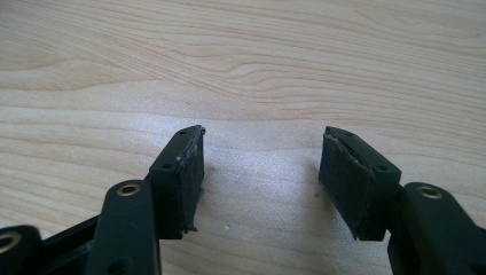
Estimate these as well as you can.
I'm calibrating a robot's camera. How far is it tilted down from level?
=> 61 deg
